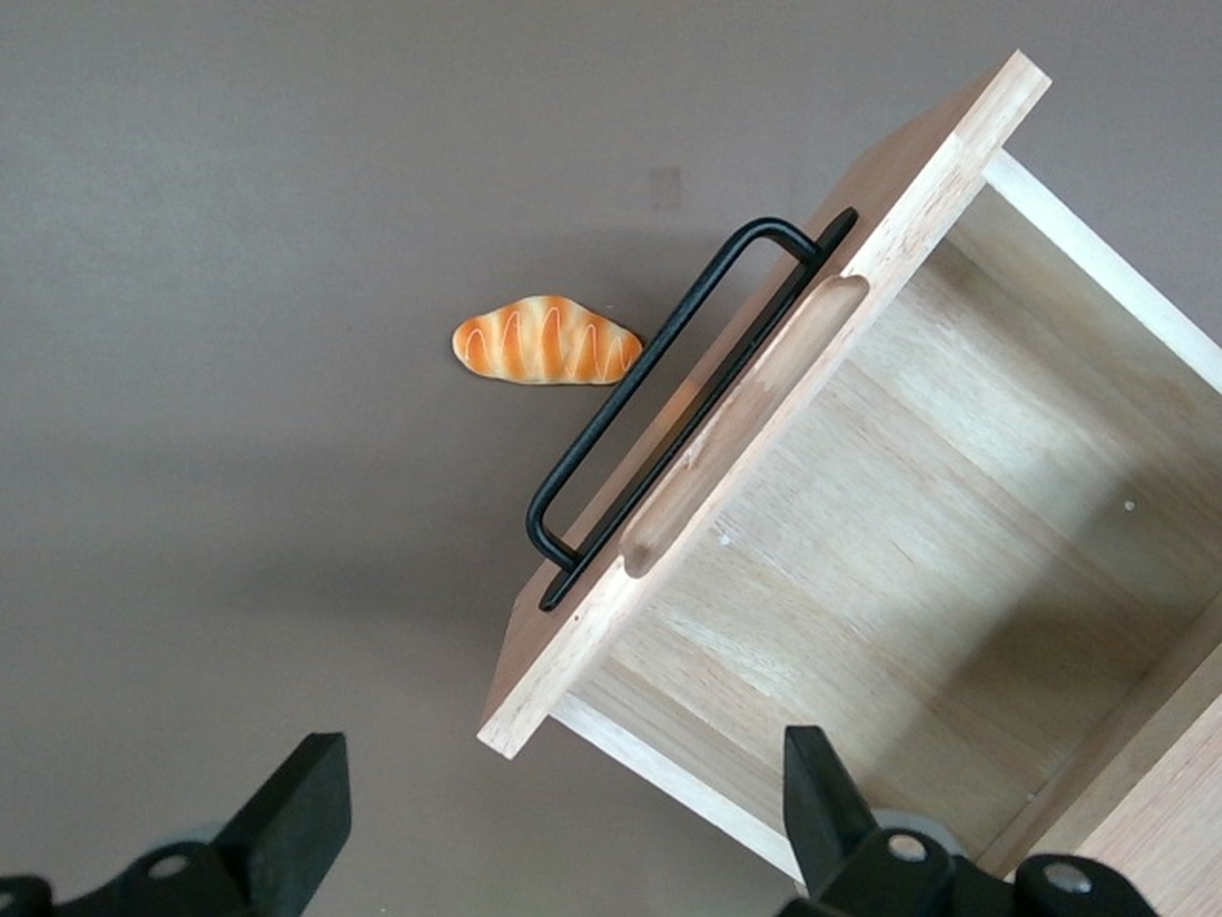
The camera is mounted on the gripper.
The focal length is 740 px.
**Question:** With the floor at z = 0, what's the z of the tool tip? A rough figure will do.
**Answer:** ~41 cm

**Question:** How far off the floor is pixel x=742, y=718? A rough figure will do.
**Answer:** ~21 cm

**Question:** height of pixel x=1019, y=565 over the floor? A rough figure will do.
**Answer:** ~21 cm

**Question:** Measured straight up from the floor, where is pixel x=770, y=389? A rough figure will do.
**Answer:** ~30 cm

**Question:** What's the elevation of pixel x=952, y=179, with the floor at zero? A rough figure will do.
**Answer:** ~31 cm

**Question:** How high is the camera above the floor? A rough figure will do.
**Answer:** ~56 cm

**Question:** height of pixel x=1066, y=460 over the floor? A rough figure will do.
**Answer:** ~21 cm

